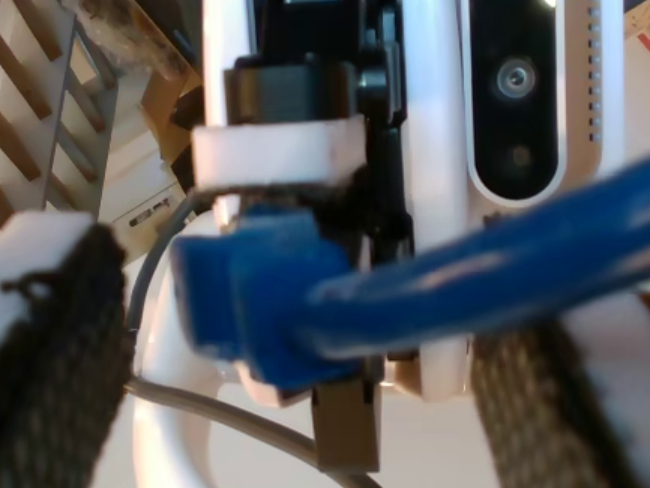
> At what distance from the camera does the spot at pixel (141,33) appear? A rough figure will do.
3.68 m
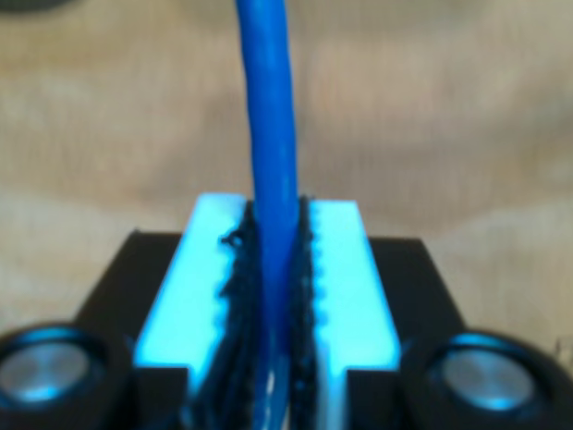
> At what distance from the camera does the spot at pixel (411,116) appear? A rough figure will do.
0.32 m
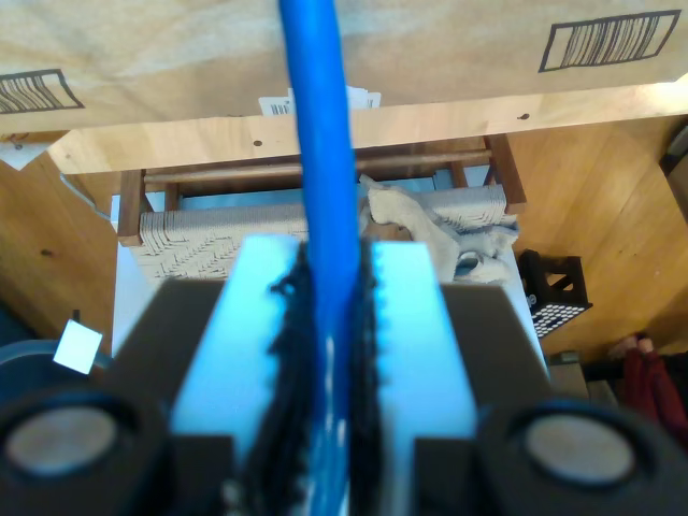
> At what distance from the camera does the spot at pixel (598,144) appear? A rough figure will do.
1.91 m
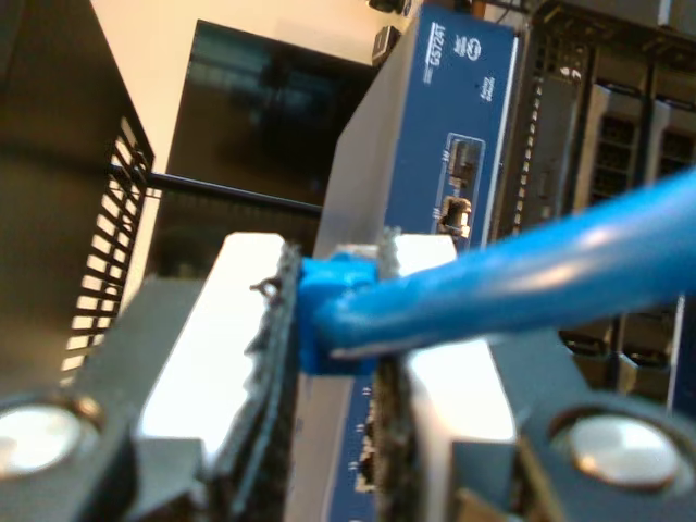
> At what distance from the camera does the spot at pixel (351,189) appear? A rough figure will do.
0.35 m
